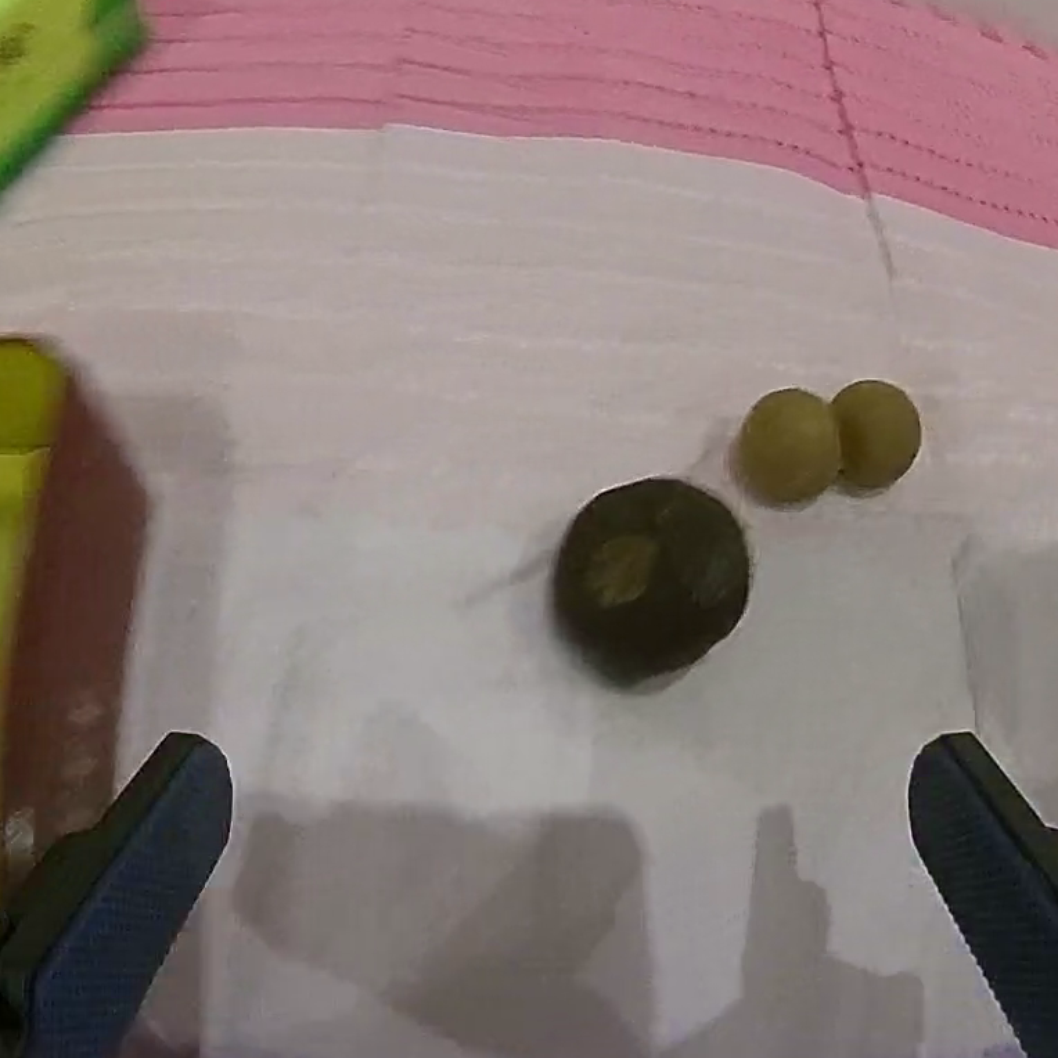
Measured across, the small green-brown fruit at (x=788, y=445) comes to 24 millimeters.
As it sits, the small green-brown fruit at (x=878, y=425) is 19 millimeters tall.
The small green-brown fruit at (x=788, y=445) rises 20 millimeters from the table.
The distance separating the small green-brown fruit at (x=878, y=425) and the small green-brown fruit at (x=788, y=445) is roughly 25 millimeters.
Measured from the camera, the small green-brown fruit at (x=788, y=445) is 188 millimeters away.
